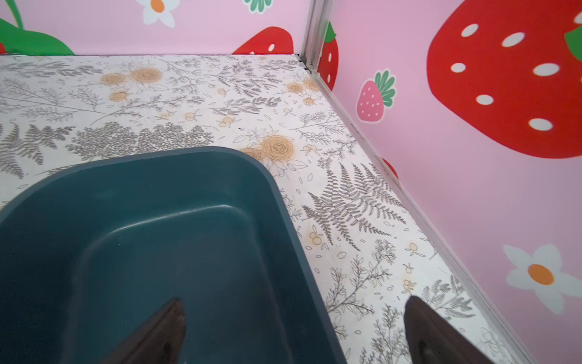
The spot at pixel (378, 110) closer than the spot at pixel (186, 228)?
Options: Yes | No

No

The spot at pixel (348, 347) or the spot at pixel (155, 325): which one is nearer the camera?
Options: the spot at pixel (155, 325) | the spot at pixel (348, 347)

the spot at pixel (155, 325)

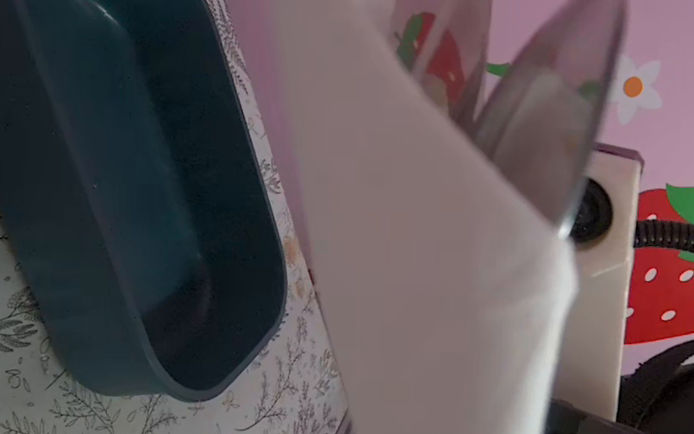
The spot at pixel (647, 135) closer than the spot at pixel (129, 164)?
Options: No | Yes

No

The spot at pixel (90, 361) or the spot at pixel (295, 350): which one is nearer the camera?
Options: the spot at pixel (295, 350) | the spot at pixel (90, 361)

the spot at pixel (90, 361)

